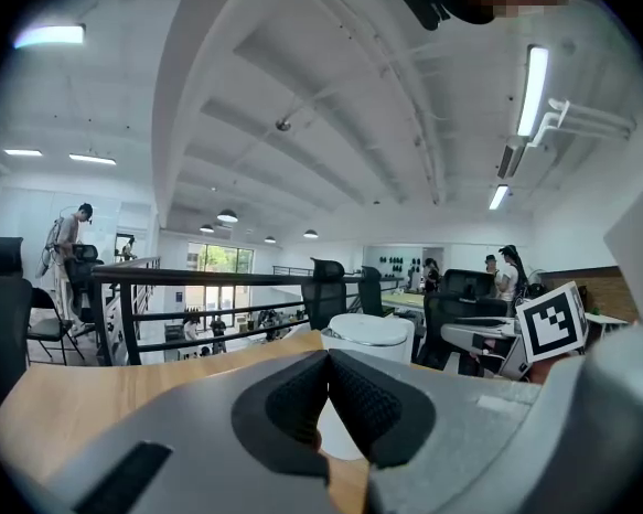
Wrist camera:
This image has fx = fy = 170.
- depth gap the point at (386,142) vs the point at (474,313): 2.1 m
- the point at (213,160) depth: 3.4 m
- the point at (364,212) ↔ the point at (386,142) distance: 3.2 m
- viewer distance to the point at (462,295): 0.8 m
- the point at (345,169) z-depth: 4.1 m
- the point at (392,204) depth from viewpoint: 5.4 m
